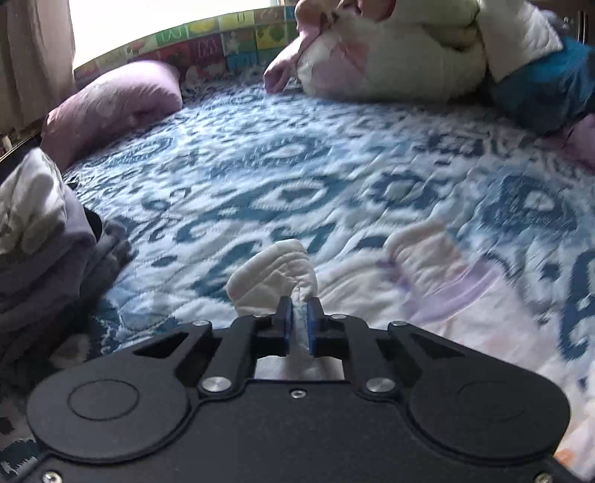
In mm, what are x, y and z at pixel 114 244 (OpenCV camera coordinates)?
(-220, 4, 281)

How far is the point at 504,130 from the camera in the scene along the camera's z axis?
481mm

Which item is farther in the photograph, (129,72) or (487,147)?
(129,72)

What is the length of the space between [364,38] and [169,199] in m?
0.599

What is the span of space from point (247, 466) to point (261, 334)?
58 mm

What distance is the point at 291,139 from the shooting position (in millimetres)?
509

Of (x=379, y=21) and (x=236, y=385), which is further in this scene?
(x=379, y=21)

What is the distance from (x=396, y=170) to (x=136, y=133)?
86.2 centimetres

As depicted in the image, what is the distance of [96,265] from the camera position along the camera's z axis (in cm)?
24.6

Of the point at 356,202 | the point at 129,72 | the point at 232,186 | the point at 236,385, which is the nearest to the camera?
the point at 236,385

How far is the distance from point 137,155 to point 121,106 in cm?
35.3

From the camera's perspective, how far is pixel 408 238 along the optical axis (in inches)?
8.70

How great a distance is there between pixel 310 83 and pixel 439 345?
2.845ft

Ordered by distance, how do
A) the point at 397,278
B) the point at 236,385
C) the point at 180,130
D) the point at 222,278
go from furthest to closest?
1. the point at 180,130
2. the point at 222,278
3. the point at 397,278
4. the point at 236,385

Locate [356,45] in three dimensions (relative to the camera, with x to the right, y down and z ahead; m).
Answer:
(0.149, -0.505, 0.578)

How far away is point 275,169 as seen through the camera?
40.8 centimetres

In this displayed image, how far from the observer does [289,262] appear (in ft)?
0.522

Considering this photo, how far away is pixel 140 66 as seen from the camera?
89.7 cm

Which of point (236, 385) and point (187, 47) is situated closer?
point (236, 385)

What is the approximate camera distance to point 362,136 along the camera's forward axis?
48.1 cm

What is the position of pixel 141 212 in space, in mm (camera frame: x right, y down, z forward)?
(-239, -44, 374)

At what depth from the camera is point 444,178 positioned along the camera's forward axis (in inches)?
13.67

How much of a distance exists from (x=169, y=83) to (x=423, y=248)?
1.110 meters
